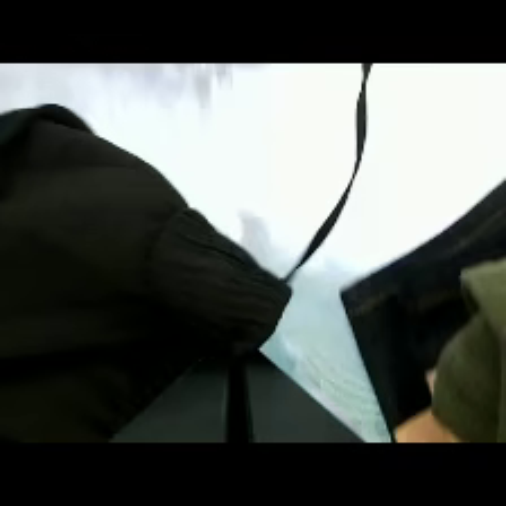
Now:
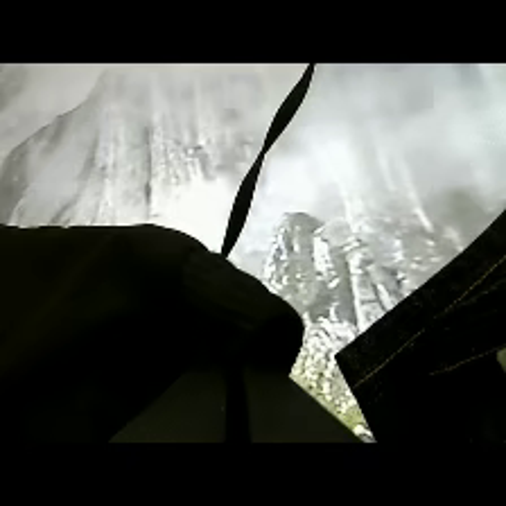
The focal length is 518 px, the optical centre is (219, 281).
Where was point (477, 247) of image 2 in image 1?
[449, 233]
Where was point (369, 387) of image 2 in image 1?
[360, 318]
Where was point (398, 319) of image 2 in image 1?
[387, 275]
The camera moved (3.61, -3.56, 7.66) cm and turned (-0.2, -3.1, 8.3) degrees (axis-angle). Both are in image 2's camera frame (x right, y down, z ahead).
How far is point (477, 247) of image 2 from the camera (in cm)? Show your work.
Match in image 1: (449, 233)
Lens distortion: small
With the camera's turn undone = (449, 233) rotated by (0.2, 3.1, -8.3) degrees = (474, 194)
Disparity in y = 194 - 247 = -53 px
Pixels from centre = 194 - 281 = -87 px
Depth = (focal length * move down - pixels from centre * move ahead) / disparity = (518 * (-3.56) - (-87) * 7.66) / (-53) = (-1844.08 - (-666.42)) / (-53) = -1177.66 / (-53) = 22.2 cm
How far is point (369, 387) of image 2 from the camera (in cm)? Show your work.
Match in image 1: (360, 318)
Lens distortion: small
With the camera's turn undone = (360, 318) rotated by (0.2, 3.1, -8.3) degrees = (394, 294)
Disparity in y = 294 - 387 = -93 px
Pixels from centre = 294 - 281 = 13 px
Depth = (focal length * move down - pixels from centre * move ahead) / disparity = (518 * (-3.56) - 13 * 7.66) / (-93) = (-1844.08 - 99.58) / (-93) = -1943.66 / (-93) = 20.9 cm
